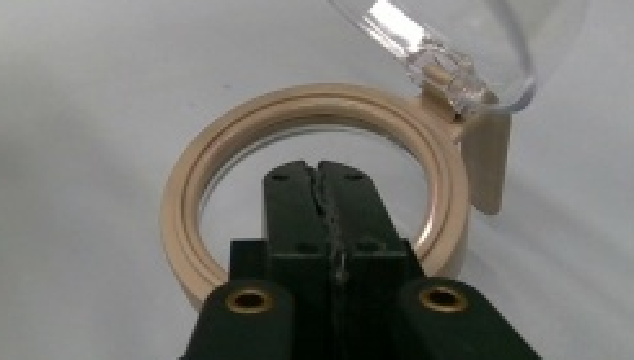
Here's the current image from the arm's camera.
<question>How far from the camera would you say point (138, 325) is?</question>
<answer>9in</answer>
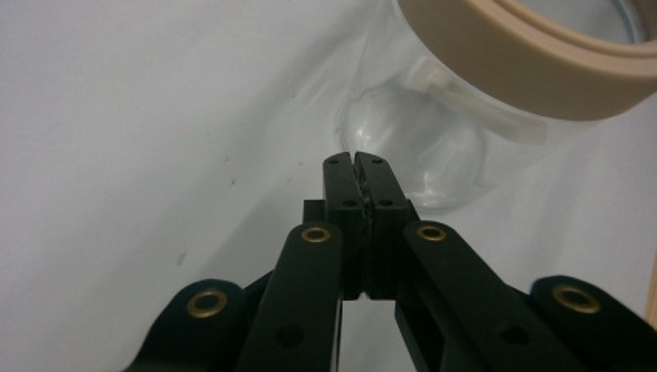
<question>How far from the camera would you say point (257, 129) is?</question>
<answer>6in</answer>
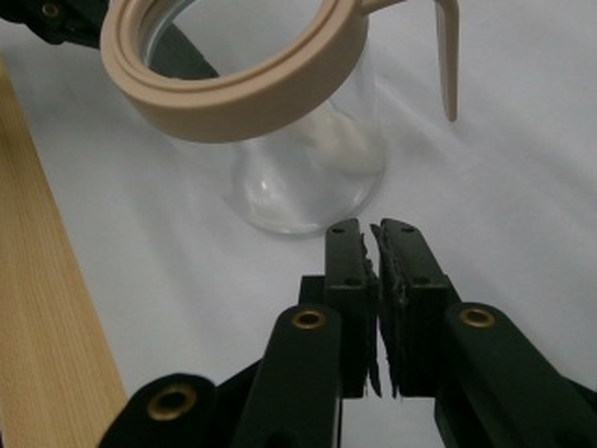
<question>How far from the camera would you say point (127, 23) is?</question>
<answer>5in</answer>
